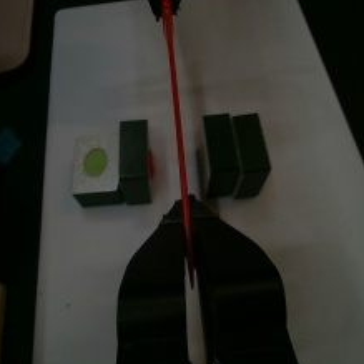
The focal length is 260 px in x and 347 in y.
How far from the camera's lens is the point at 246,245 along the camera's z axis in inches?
3.56

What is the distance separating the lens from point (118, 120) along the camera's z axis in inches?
9.18

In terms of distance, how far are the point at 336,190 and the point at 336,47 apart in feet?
0.416

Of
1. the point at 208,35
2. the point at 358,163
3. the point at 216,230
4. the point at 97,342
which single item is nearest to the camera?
the point at 216,230

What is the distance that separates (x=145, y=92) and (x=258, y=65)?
0.376 feet

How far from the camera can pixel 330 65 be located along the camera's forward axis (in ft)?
0.834

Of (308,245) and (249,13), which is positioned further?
(249,13)

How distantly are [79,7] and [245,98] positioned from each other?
20.2 cm

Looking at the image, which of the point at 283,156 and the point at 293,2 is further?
the point at 293,2

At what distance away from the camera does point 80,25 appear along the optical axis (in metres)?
0.273

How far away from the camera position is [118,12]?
279 millimetres

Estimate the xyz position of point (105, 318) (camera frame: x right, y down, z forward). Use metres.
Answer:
(-0.053, 0.071, 0.179)

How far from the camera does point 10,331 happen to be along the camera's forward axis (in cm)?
17.5

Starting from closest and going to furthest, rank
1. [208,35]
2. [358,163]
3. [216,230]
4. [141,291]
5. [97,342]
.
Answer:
[141,291]
[216,230]
[97,342]
[358,163]
[208,35]

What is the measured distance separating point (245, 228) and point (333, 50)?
7.06 inches

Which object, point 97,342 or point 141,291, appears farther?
point 97,342

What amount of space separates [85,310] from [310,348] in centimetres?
15.4

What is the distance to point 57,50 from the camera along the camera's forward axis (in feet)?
0.860

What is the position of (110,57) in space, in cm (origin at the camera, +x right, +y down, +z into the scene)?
(-7.3, -9.5, 25.8)

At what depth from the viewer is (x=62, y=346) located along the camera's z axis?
172 mm

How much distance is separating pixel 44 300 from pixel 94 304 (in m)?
0.036

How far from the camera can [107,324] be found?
0.582 ft

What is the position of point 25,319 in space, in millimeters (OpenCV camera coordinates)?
(-109, 72, 178)
